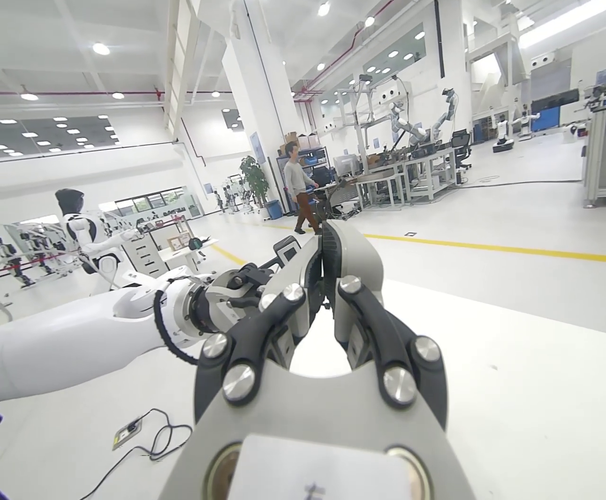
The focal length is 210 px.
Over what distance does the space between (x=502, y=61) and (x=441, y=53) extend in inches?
57.75

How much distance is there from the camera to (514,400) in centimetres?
33.2

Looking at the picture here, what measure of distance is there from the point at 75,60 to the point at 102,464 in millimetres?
7298

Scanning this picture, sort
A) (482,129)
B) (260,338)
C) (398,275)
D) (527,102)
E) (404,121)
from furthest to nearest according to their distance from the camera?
(482,129) → (527,102) → (404,121) → (398,275) → (260,338)

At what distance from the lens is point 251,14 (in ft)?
13.649

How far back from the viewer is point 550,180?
3.103 meters

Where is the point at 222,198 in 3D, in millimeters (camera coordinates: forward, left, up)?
(7179, 3370, 1204)

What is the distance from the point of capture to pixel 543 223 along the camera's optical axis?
6.961ft

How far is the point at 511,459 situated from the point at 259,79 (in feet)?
18.615

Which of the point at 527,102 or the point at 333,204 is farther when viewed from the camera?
the point at 527,102

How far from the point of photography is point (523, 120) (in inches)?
213.23

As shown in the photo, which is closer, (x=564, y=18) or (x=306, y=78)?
(x=564, y=18)

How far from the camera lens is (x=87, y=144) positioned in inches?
228.80

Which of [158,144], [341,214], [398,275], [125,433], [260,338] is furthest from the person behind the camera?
[158,144]

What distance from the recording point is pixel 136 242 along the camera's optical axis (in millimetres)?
2720

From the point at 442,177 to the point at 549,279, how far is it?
3283mm

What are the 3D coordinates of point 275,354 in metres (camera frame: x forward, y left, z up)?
(0.078, 0.017, -0.045)

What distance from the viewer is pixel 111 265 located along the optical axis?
2.224 meters

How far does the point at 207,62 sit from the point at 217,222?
4.235m

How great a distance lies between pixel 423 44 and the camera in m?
5.393

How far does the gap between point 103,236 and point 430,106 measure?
273.21 inches

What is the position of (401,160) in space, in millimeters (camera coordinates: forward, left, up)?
(4145, -1586, 1452)
